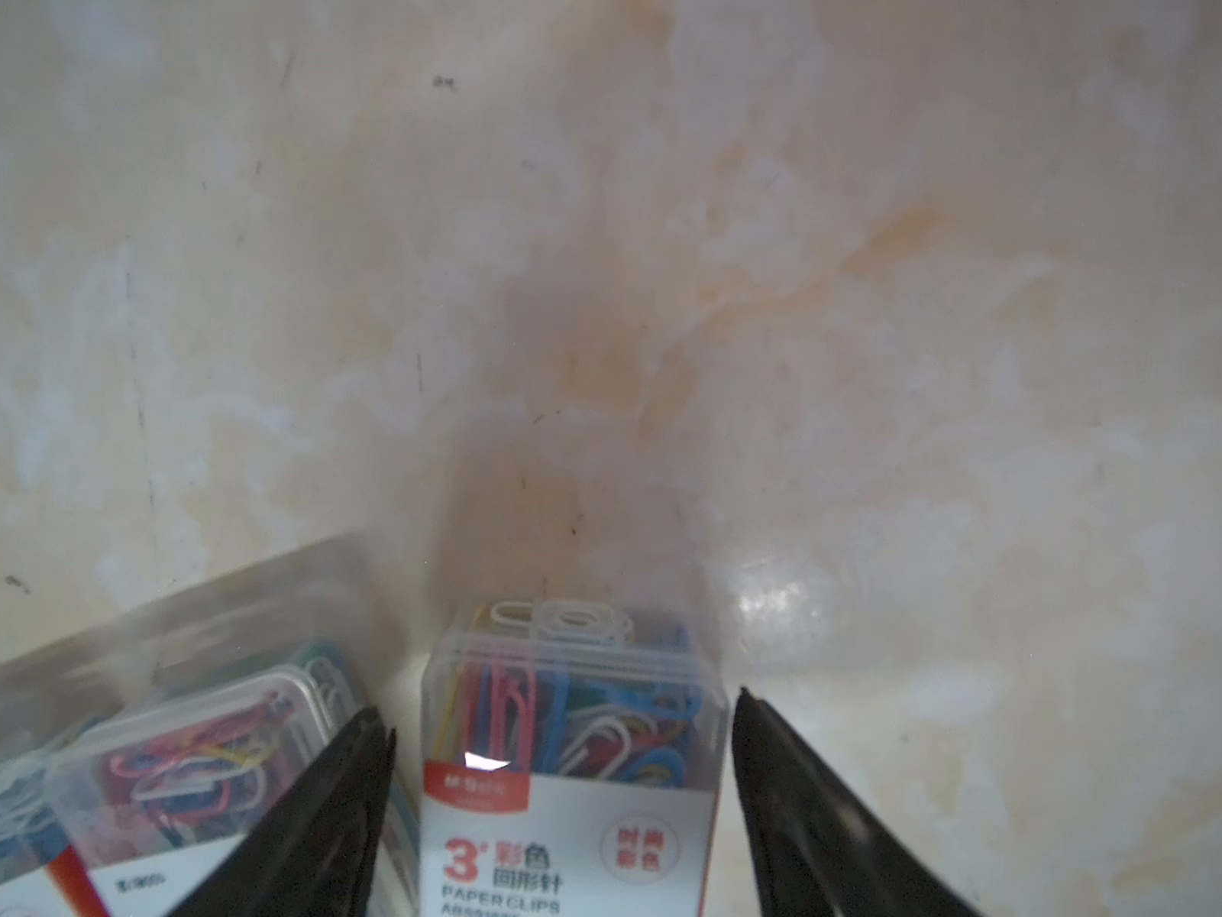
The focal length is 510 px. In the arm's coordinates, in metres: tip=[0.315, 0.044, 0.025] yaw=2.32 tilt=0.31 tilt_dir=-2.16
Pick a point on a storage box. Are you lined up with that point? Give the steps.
Storage box: pixel (574, 717)
Where the gripper would land: (566, 739)
Gap right in the image ~ 0.002 m
Gap up in the image ~ 0.011 m
Image right, in the arm's axes = (cos(yaw), sin(yaw)) = (cos(2.32), sin(2.32)) = (-0.681, 0.732)
Image up, in the arm's axes = (-sin(yaw), cos(yaw)) = (-0.732, -0.681)
Move = gap right * image right + gap up * image up = 0.002 * (-0.681, 0.732) + 0.011 * (-0.732, -0.681) = (-0.009, -0.006) m
New position = tip + move = (0.315, 0.044) + (-0.009, -0.006) = (0.306, 0.038) m
Length of the move = sqrt((-0.009)**2 + (-0.006)**2) = 0.011 m
Lined up (within 0.02 m)? 0.011 < 0.02, so yes
